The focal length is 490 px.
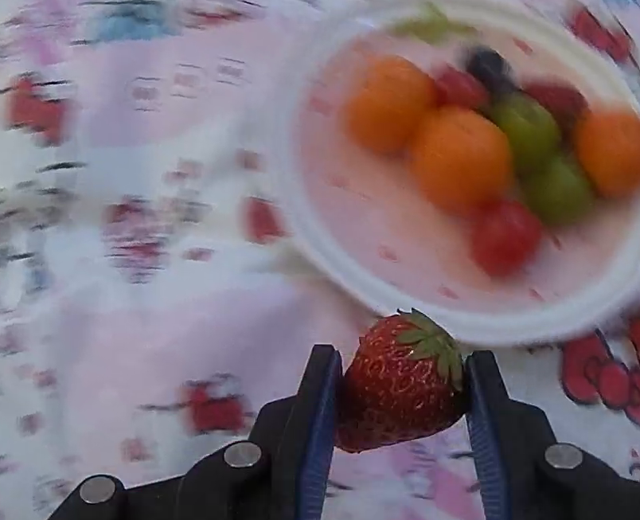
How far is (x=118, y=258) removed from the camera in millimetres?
203

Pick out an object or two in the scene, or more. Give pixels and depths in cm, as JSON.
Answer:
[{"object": "strawberry", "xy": [401, 380], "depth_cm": 10.4}]

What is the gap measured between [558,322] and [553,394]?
0.107ft

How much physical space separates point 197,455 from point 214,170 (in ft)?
0.401

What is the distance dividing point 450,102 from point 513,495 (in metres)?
0.189

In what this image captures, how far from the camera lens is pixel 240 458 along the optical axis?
80 millimetres

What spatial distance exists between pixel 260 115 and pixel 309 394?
146 mm

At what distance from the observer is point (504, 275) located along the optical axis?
201 mm

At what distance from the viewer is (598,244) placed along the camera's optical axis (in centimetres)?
20.4

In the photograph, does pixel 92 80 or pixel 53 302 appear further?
pixel 92 80

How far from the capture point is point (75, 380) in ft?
0.555

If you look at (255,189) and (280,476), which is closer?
(280,476)

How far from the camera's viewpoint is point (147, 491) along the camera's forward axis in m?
0.077

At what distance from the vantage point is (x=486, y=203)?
199 mm

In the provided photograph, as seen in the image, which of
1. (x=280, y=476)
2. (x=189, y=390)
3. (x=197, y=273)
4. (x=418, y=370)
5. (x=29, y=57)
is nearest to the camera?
(x=280, y=476)

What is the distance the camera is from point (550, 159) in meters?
0.203

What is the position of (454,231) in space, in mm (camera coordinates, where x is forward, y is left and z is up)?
(213, -60, 13)

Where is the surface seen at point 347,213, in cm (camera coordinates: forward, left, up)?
(21.5, -1.2, 2.1)
